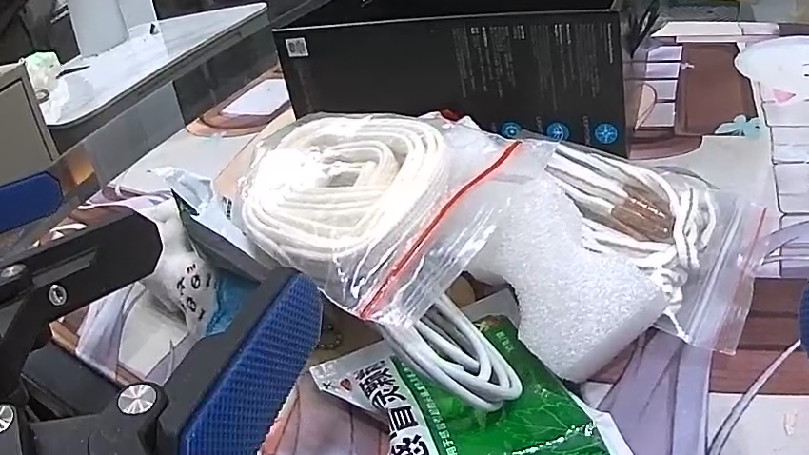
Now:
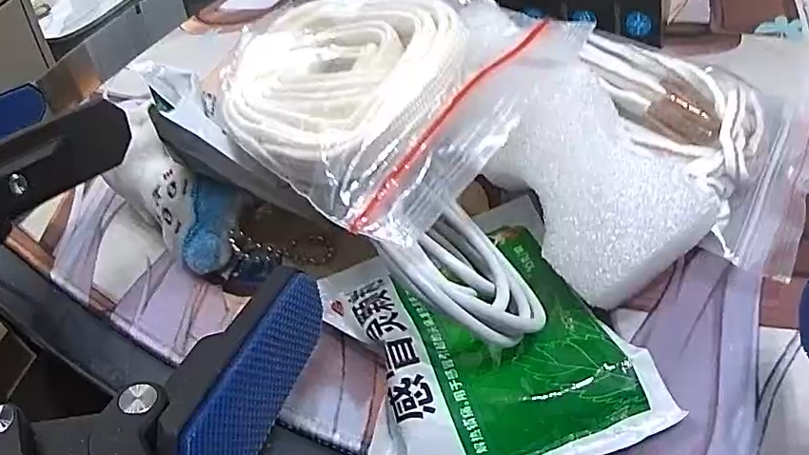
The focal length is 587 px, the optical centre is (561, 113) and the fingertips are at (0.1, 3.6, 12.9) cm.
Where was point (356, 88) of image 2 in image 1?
[360, 200]
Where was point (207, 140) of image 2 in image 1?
[230, 241]
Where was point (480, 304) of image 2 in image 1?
[467, 376]
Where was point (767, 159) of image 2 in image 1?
[718, 250]
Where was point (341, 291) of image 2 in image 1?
[348, 371]
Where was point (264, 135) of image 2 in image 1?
[281, 239]
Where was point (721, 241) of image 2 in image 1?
[674, 322]
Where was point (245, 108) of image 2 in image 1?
[263, 214]
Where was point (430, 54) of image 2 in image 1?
[421, 172]
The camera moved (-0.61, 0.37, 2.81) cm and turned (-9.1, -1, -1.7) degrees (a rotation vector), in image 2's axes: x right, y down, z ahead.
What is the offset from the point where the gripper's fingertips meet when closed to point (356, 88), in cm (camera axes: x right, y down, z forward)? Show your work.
In image 1: (360, 200)
Lens distortion: too large to triangulate
Estimated depth: about 13.4 cm
Right of the camera: about -4.9 cm
Down from the camera: about -0.6 cm
From the fingertips = (right, down, depth) - fingertips = (-4.9, -0.6, 13.4) - (0.1, 3.6, 12.9) = (-5.0, -4.2, 0.5) cm
Between the fingers? no
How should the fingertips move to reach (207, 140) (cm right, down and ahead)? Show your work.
In image 1: (230, 241)
Lens distortion: large, but it mostly cancels out here
Without the rotation = (230, 241) rotated by (9.1, 1, 1.7) degrees = (248, 136)
Parallax in x = 248 - 207 = 41 px
Pixels from centre = 248 - 561 = -313 px
Depth = (focal length * move right - pixels from centre * move ahead) / parallax = (587 * (-0.61) - (-313) * 2.81) / 41 = (-358.07 - (-879.53)) / 41 = 521.46 / 41 = 12.7 cm
Right of the camera: about -8.8 cm
Down from the camera: about 0.7 cm
From the fingertips = (right, down, depth) - fingertips = (-8.8, 0.7, 12.7) - (0.1, 3.6, 12.9) = (-8.9, -2.9, -0.2) cm
Between the fingers? no
